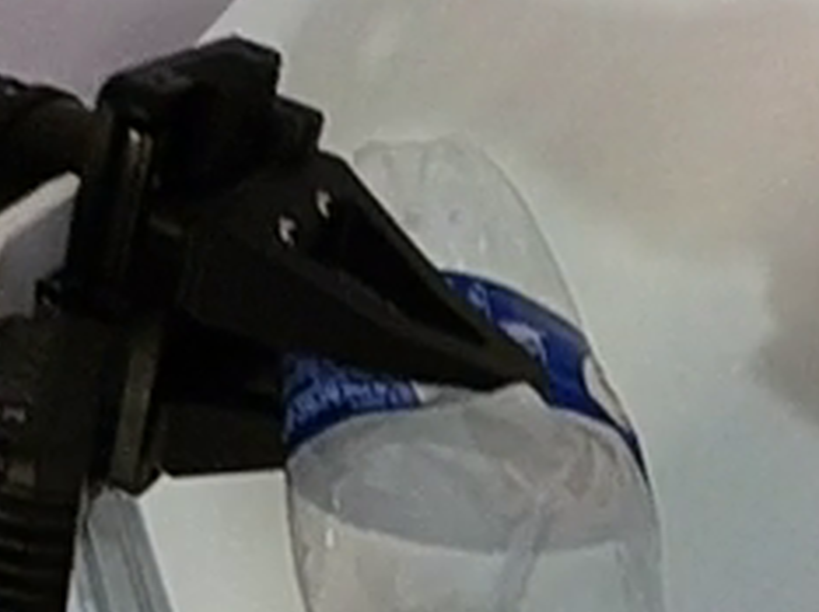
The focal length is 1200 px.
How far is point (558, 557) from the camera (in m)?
0.196
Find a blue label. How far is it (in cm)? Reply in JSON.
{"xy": [323, 393], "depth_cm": 22.8}
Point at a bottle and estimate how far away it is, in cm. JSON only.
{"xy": [474, 526], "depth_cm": 19.8}
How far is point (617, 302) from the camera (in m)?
0.477
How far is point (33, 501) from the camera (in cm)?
16.5
